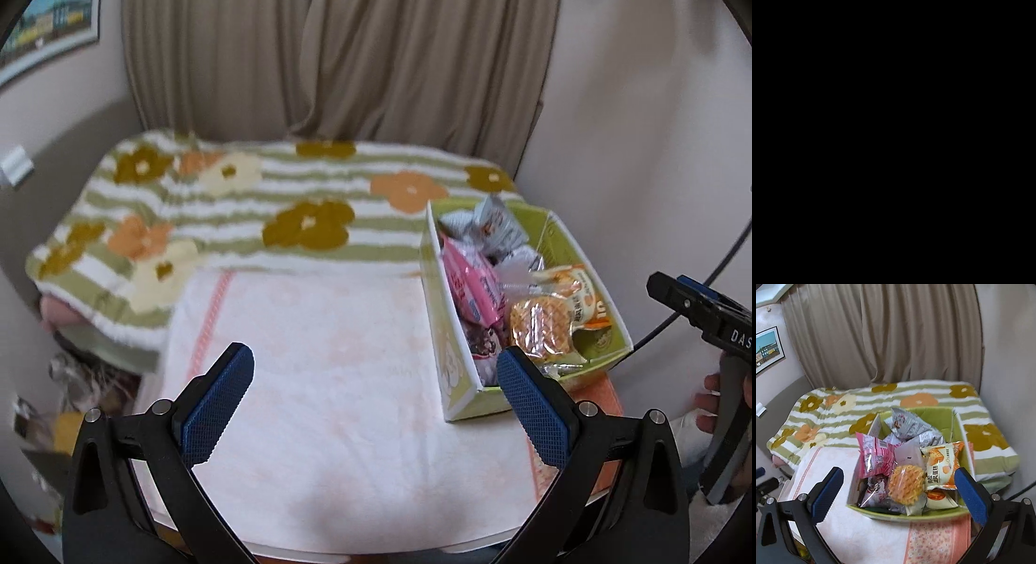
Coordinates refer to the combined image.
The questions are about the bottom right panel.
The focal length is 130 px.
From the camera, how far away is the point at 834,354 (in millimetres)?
1319

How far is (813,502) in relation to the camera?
0.062 metres

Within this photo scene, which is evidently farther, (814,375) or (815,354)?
(814,375)

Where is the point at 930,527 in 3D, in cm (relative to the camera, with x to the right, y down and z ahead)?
(8.4, 24.5, 23.8)

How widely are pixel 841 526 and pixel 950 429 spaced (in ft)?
1.529

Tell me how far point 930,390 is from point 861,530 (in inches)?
41.23

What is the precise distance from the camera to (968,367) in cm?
115.5

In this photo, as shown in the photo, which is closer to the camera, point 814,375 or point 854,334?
point 854,334

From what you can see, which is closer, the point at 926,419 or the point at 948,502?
the point at 948,502

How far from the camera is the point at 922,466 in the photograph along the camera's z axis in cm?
26.5

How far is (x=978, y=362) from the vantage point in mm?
1045

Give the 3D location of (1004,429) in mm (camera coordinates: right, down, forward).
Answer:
(845, 30, 781)

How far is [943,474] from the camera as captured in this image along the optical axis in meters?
0.226

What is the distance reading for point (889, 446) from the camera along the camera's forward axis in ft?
1.035

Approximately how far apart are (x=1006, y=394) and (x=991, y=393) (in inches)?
9.74

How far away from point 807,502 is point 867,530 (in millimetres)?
311

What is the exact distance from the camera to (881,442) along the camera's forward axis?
0.308 metres
